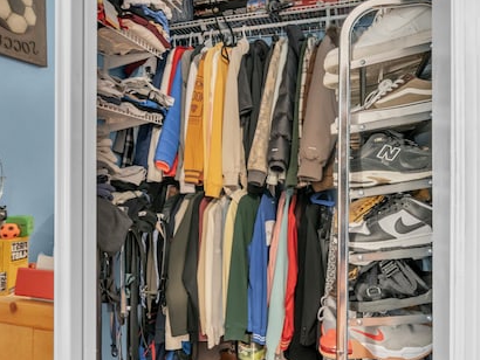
Question: I'd like the real length of the white sneaker located at (389,34), please.
[1] 7 centimeters
[2] 13 centimeters
[3] 25 centimeters
Answer: [3]

